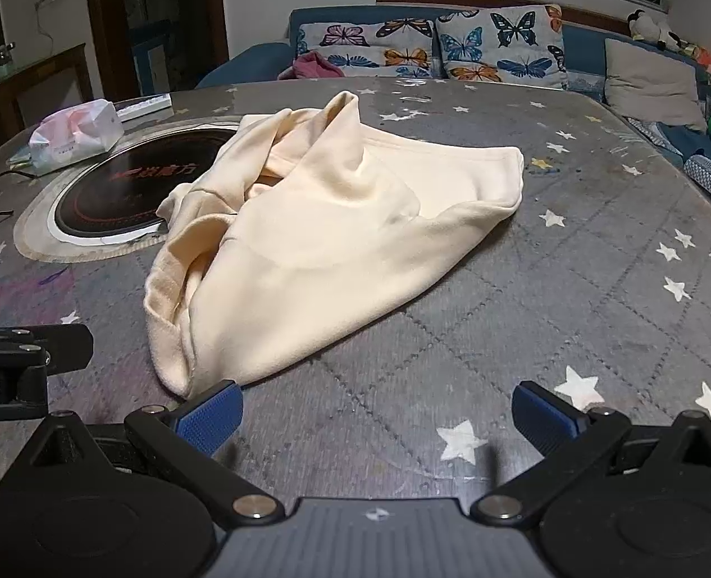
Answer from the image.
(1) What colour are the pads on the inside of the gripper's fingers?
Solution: The pads on the gripper's fingers are blue.
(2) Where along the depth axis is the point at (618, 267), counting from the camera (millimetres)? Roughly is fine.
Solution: 245 millimeters
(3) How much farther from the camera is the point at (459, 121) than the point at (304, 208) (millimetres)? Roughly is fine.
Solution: 201 millimeters
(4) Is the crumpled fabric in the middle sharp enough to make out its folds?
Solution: Yes, its folds are clear.
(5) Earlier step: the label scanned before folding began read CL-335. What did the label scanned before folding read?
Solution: CL-335
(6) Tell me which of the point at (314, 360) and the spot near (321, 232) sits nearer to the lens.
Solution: The point at (314, 360)
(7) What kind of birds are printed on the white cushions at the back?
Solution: The white cushions are printed with butterflies, not birds.
